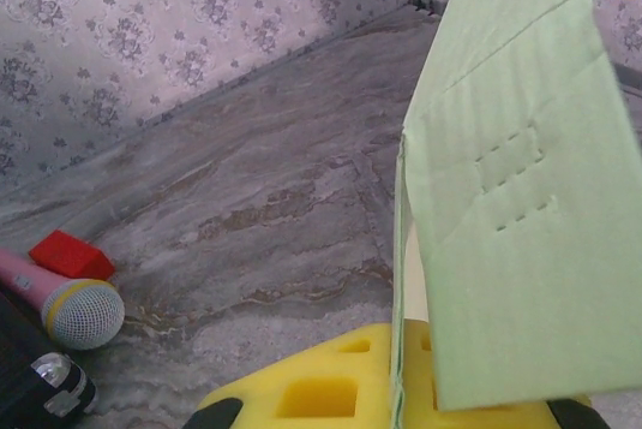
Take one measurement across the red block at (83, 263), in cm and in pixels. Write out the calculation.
True size ≈ 6.9 cm
Endpoints: (38, 243), (110, 276)
Size in pixels = √((110 - 38)² + (276 - 243)²) = 79 px
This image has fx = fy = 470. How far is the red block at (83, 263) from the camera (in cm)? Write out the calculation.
Distance = focal length · true size / size in pixels = 470 · 6.9 / 79 = 41.1 cm
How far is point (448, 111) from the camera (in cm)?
7.0
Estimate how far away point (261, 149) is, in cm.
53.3
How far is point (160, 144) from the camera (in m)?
0.549
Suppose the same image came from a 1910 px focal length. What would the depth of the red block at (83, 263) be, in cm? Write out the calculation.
Distance = focal length · true size / size in pixels = 1910 · 6.9 / 79 = 166.8 cm
